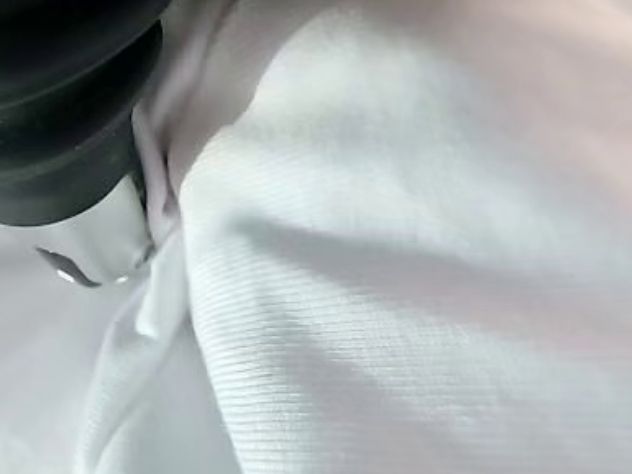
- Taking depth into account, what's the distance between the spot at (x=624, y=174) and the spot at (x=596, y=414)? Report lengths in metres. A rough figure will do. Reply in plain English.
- Between the spot at (x=624, y=174) and the spot at (x=596, y=414), the distance is 0.04 metres.
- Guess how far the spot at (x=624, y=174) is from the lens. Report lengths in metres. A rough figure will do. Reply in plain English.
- The camera is separated from the spot at (x=624, y=174) by 0.10 metres.
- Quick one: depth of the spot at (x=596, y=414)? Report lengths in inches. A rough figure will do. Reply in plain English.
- From where the picture was taken, the spot at (x=596, y=414) is about 4 inches away.
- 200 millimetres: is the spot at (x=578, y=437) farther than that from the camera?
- No.
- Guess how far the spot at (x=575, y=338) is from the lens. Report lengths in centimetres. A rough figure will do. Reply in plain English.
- The camera is separated from the spot at (x=575, y=338) by 9 centimetres.
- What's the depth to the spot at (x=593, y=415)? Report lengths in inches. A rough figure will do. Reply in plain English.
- The spot at (x=593, y=415) is at a depth of 4 inches.
